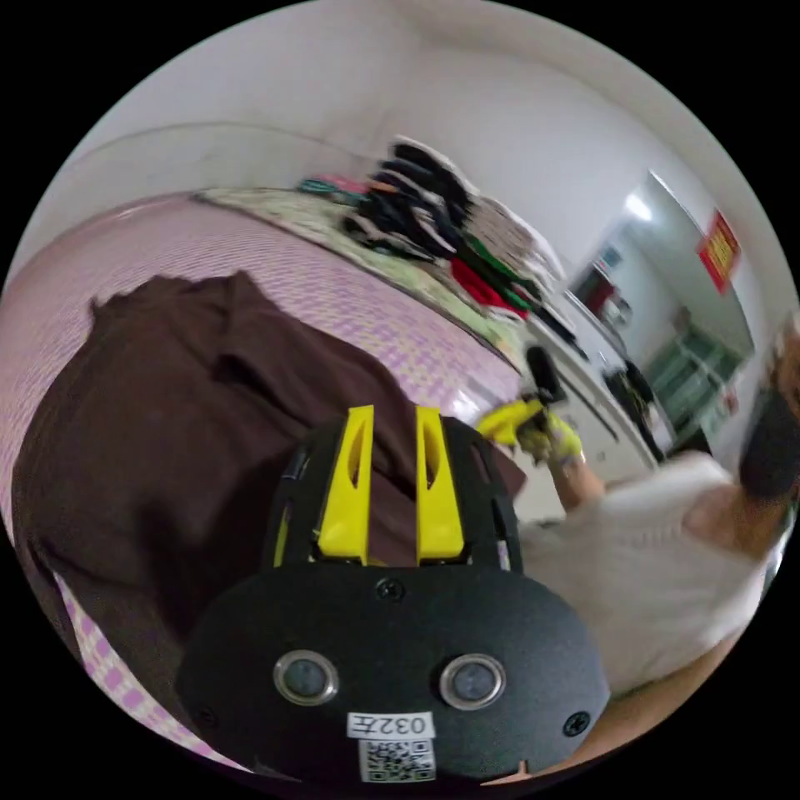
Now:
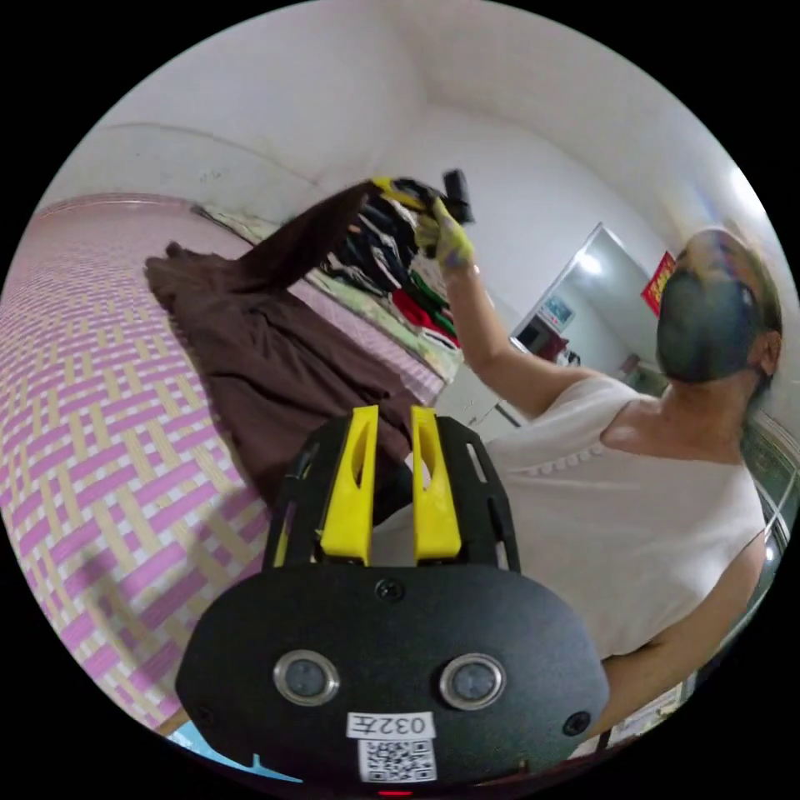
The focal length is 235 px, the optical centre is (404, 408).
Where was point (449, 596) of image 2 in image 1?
on the gripper
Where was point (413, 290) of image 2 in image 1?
[473, 258]
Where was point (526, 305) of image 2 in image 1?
[578, 253]
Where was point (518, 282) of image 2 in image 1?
[570, 229]
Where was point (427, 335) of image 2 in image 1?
[497, 315]
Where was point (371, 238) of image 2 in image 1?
[410, 197]
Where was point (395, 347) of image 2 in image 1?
[463, 334]
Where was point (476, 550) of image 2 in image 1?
on the gripper
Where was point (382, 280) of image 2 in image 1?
[432, 244]
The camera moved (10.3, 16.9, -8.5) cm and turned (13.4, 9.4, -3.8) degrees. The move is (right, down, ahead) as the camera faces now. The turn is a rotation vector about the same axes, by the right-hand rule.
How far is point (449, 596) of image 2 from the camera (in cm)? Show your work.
Match in image 1: it moves with the camera, so can't triangulate
Estimated depth ≈ 4.4 cm
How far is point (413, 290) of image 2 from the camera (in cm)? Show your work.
Match in image 1: (473, 258)
Lens distortion: too large to triangulate
Estimated depth ≈ 87.7 cm
